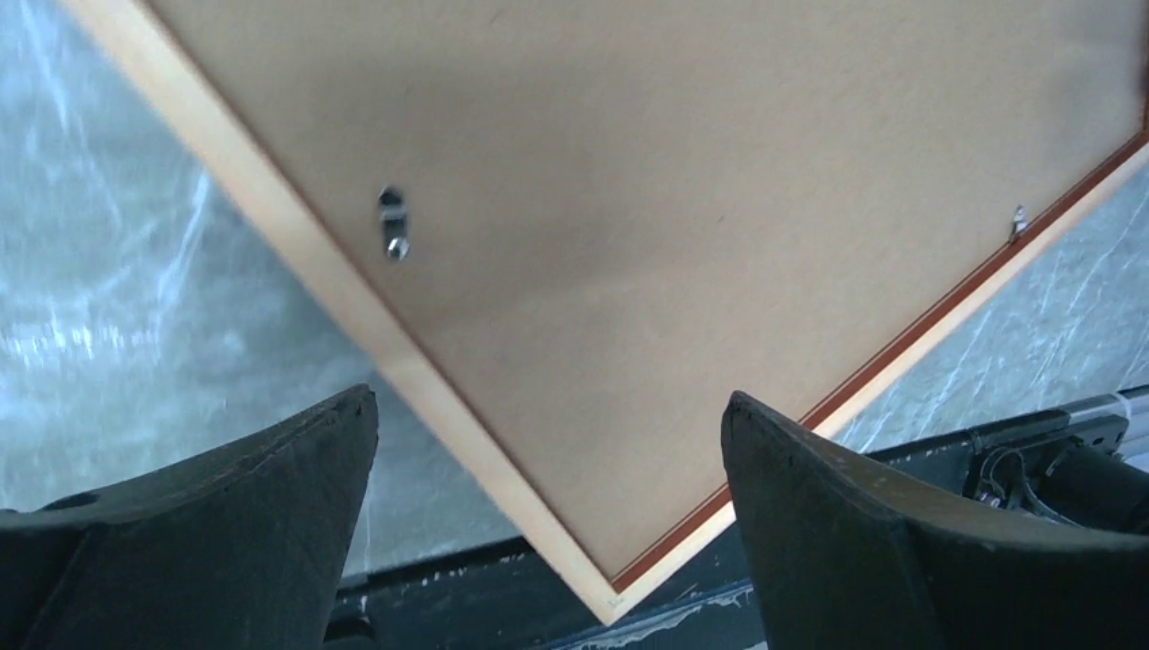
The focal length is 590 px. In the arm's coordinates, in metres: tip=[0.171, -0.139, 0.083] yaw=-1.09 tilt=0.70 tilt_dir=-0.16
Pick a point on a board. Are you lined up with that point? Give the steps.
Board: pixel (716, 183)
Going straight down, the gripper lands at: (461, 312)
Offset right in the image ≈ 0.109 m
Offset up in the image ≈ 0.042 m
Image right, in the arm's axes = (cos(yaw), sin(yaw)) = (cos(-1.09), sin(-1.09)) = (0.462, -0.887)
Image up, in the arm's axes = (-sin(yaw), cos(yaw)) = (0.887, 0.462)
Move = offset right × image right + offset up × image up = 0.109 × (0.462, -0.887) + 0.042 × (0.887, 0.462) = (0.088, -0.077) m
New position = tip + move = (0.171, -0.139) + (0.088, -0.077) = (0.259, -0.216) m
Distance to move = √(0.088² + (-0.077)²) = 0.117 m
Lined up (within 0.02 m)? 0.117 ≥ 0.02, so no
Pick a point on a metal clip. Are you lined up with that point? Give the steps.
Metal clip: pixel (393, 209)
Going straight down, the gripper lands at: (461, 312)
Offset right in the image ≈ -0.021 m
Offset up in the image ≈ 0.039 m
Image right, in the arm's axes = (cos(yaw), sin(yaw)) = (cos(-1.09), sin(-1.09)) = (0.462, -0.887)
Image up, in the arm's axes = (-sin(yaw), cos(yaw)) = (0.887, 0.462)
Move = offset right × image right + offset up × image up = -0.021 × (0.462, -0.887) + 0.039 × (0.887, 0.462) = (0.025, 0.037) m
New position = tip + move = (0.171, -0.139) + (0.025, 0.037) = (0.196, -0.102) m
Distance to move = √(0.025² + 0.037²) = 0.045 m
Lined up (within 0.02 m)? 0.045 ≥ 0.02, so no
